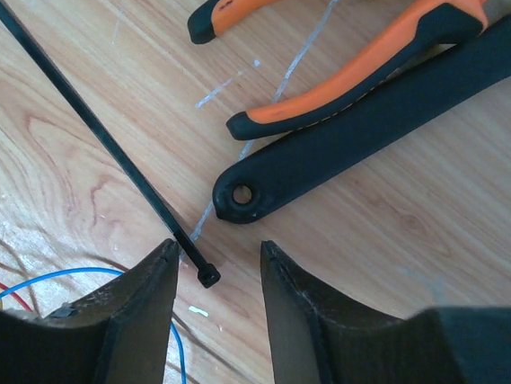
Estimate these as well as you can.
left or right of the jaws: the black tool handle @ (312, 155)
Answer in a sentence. To bring the tool in line with the black tool handle @ (312, 155), nudge it right.
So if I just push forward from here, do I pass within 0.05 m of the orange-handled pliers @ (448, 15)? No.
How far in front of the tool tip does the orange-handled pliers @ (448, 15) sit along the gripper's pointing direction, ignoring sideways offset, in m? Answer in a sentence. The remaining forward travel before the fingers are even with the orange-handled pliers @ (448, 15) is 0.04 m.
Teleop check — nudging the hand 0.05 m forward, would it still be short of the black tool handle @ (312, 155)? No.
